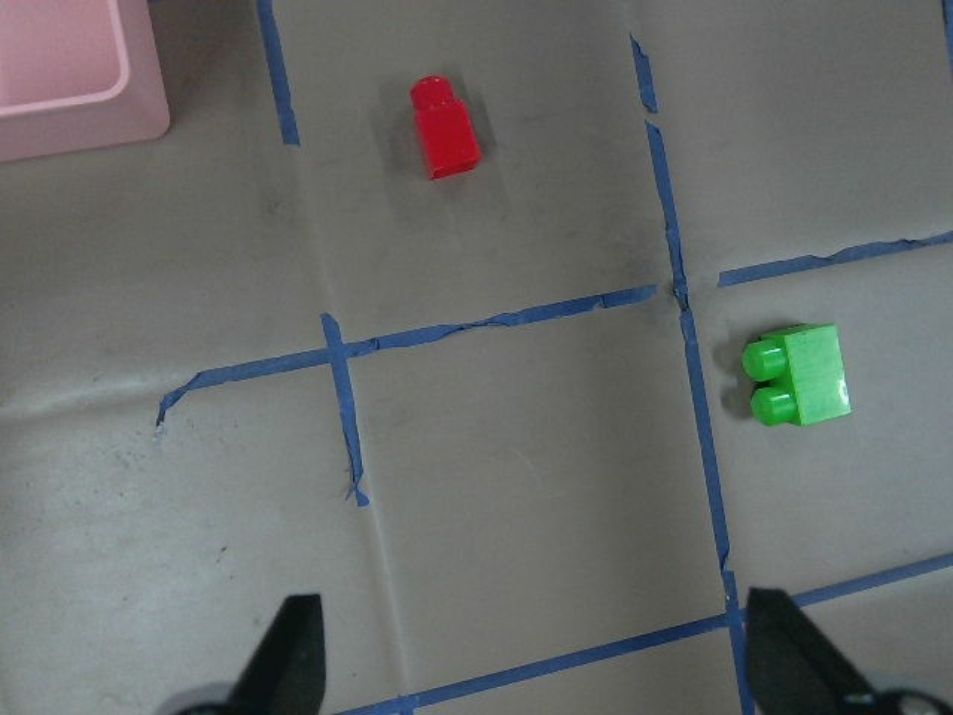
**Question:** Depth of the red block seen at (445, 127) from the viewer?
**Answer:** About 42.1 centimeters.

**Question:** Let me know the length of the red block seen at (445, 127).
**Answer:** About 6.2 centimeters.

**Question:** The red block seen at (445, 127) and the green block seen at (800, 380): distance?
**Answer:** About 28.2 centimeters.

**Question:** I need the width of the red block seen at (445, 127).
**Answer:** About 3.4 centimeters.

